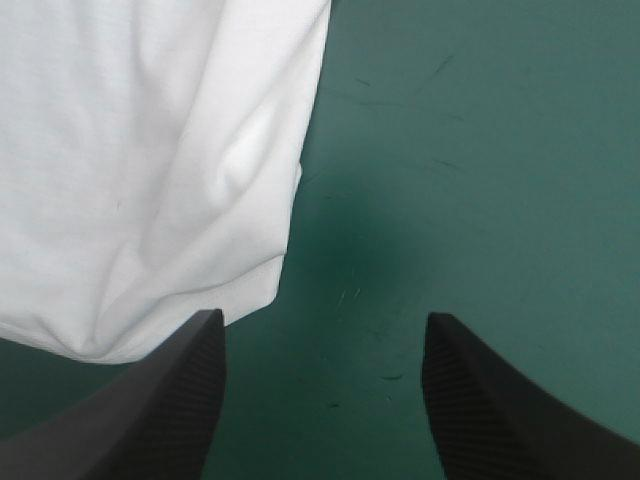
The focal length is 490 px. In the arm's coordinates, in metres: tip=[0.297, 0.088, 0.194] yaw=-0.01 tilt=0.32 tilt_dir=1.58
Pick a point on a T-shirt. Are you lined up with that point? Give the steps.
T-shirt: pixel (154, 119)
Going straight down, the gripper lands at: (322, 274)
Offset right in the image ≈ -0.078 m
Offset up in the image ≈ 0.070 m
Image right, in the arm's axes = (cos(yaw), sin(yaw)) = (cos(-0.01), sin(-0.01)) = (1.000, -0.010)
Image up, in the arm's axes = (-sin(yaw), cos(yaw)) = (0.010, 1.000)
Move = offset right × image right + offset up × image up = -0.078 × (1.000, -0.010) + 0.070 × (0.010, 1.000) = (-0.077, 0.071) m
Target = tip + move = (0.297, 0.088) + (-0.077, 0.071) = (0.220, 0.159) m
Distance to move = √((-0.077)² + 0.071²) = 0.105 m
Lined up (within 0.02 m)? 0.105 ≥ 0.02, so no
